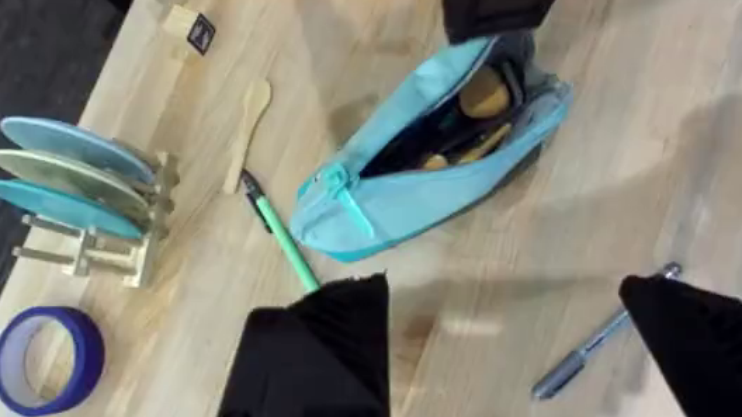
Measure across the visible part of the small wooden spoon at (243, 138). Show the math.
True span ~ 11.0 cm
Edge pixels: (225, 193), (263, 81)
Apparent span = sqrt((263 - 225)**2 + (193 - 81)**2) = 118 px
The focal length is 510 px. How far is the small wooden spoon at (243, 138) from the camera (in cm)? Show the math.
Distance from the camera = focal length * true span / apparent span = 510 * 11.0 / 118 = 47.5 cm
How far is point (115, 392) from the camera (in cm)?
46.0
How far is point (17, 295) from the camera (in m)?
0.496
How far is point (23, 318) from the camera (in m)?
0.462
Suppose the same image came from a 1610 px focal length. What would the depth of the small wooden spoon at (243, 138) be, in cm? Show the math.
Distance from the camera = focal length * true span / apparent span = 1610 * 11.0 / 118 = 150.1 cm
